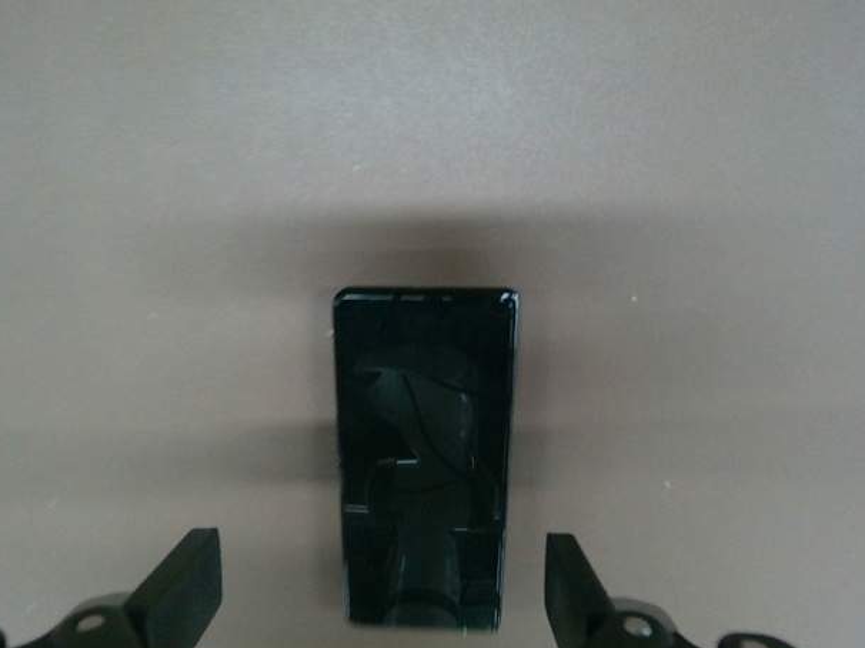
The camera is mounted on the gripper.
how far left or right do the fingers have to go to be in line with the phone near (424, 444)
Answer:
right: 1.1cm
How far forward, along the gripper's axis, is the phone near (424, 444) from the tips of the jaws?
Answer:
about 5.9cm
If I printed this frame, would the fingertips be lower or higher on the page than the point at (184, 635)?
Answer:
higher
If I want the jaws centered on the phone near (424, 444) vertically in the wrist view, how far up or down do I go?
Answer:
up: 1.3cm
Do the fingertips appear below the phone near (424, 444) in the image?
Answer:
yes
